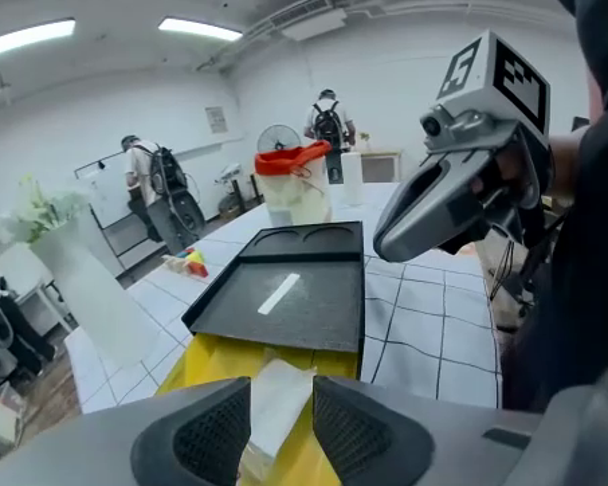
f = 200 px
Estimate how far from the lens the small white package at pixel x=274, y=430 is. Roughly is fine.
Its depth is about 14 centimetres.

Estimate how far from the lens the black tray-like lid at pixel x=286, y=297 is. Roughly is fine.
Its depth is about 24 centimetres.

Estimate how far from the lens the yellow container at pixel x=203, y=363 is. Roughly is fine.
Its depth is about 21 centimetres.

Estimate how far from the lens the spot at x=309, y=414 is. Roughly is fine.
Its depth is about 16 centimetres.

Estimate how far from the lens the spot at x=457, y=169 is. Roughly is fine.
Its depth is about 13 centimetres.

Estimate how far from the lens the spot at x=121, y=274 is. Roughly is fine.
Its depth is about 232 centimetres.

